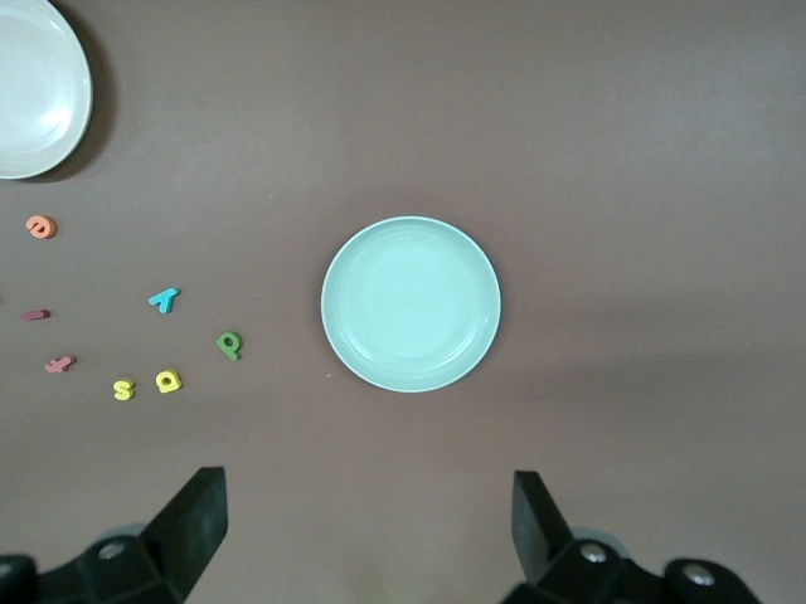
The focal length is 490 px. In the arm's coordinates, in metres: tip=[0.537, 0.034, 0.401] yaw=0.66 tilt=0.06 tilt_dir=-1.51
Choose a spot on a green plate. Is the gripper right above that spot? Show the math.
Green plate: pixel (409, 303)
Going straight down, the gripper lands at: (404, 299)
Offset right in the picture ≈ 0.006 m
Offset up in the picture ≈ -0.005 m
Picture right, in the arm's axes = (cos(yaw), sin(yaw)) = (cos(0.66), sin(0.66)) = (0.790, 0.613)
Picture up, in the arm's axes = (-sin(yaw), cos(yaw)) = (-0.613, 0.790)
Move = offset right × picture right + offset up × picture up = 0.006 × (0.790, 0.613) + (-0.005) × (-0.613, 0.790) = (0.008, 0.000) m
Target = tip + move = (0.537, 0.034) + (0.008, 0.000) = (0.545, 0.034) m
Distance to move = √(0.008² + 0.000²) = 0.008 m
Lined up (within 0.02 m)? 0.008 < 0.02, so yes
